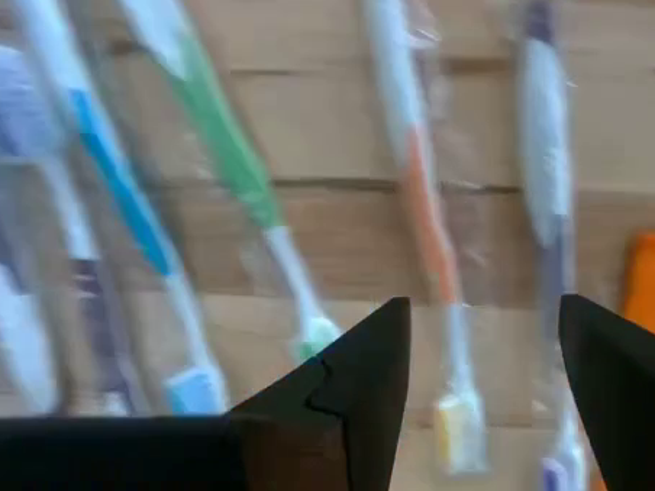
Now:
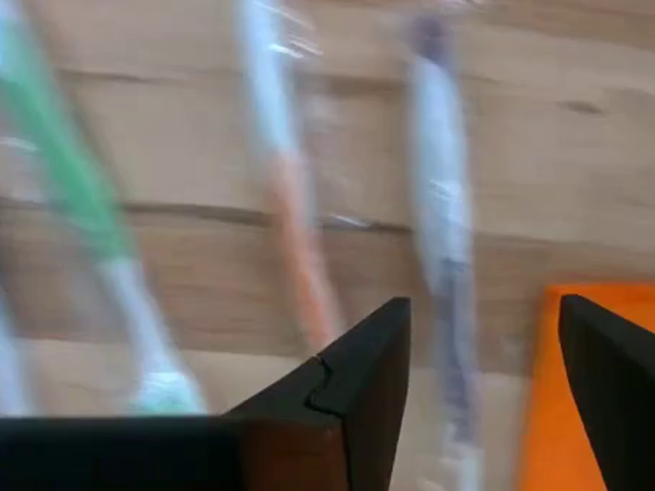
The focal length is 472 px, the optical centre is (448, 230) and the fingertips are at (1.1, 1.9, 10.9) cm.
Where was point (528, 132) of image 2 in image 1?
[624, 97]
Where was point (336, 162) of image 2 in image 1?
[457, 134]
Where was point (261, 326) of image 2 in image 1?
[397, 279]
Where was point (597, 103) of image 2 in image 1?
out of view
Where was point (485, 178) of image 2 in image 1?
[585, 141]
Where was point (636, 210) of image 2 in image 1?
out of view
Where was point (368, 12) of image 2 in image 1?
out of view
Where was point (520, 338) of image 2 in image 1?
[615, 279]
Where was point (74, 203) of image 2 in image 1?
[241, 183]
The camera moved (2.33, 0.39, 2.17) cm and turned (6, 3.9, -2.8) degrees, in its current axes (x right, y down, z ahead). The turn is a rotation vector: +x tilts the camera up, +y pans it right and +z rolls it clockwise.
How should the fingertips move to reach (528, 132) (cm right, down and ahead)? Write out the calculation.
Match in image 1: (624, 97)
Lens distortion: small
Corrected for the turn = (624, 97) rotated by (-6, -3.9, 2.8) degrees = (590, 159)
Shift in x = 590 - 528 = 62 px
Pixels from centre = 590 - 448 = 142 px
Depth = (focal length * move right - pixels from centre * move ahead) / shift = (472 * 2.33 - 142 * 2.17) / 62 = (1099.76 - 308.14) / 62 = 791.62 / 62 = 12.8 cm
Right of the camera = (x - centre x) * depth / focal length = (528 - 448) * 12.8 / 472 = 2.2 cm
Down from the camera = (y - centre y) * depth / focal length = (132 - 230) * 12.8 / 472 = -2.7 cm
From the fingertips = (right, down, depth) - fingertips = (2.2, -2.7, 12.8) - (1.1, 1.9, 10.9) = (1.1, -4.6, 1.9) cm
Would closing now pinch that exact spot? no
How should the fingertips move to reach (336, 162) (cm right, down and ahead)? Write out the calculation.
Match in image 1: (457, 134)
Lens distortion: small
Corrected for the turn = (457, 134) rotated by (-6, -3.9, 2.8) degrees = (428, 184)
Shift in x = 428 - 336 = 92 px
Pixels from centre = 428 - 448 = -20 px
Depth = (focal length * move right - pixels from centre * move ahead) / shift = (472 * 2.33 - (-20) * 2.17) / 92 = (1099.76 - (-43.4)) / 92 = 1143.16 / 92 = 12.4 cm
Right of the camera = (x - centre x) * depth / focal length = (336 - 448) * 12.4 / 472 = -2.9 cm
Down from the camera = (y - centre y) * depth / focal length = (162 - 230) * 12.4 / 472 = -1.8 cm
From the fingertips = (right, down, depth) - fingertips = (-2.9, -1.8, 12.4) - (1.1, 1.9, 10.9) = (-4.0, -3.7, 1.5) cm
Would closing now pinch that exact spot? no
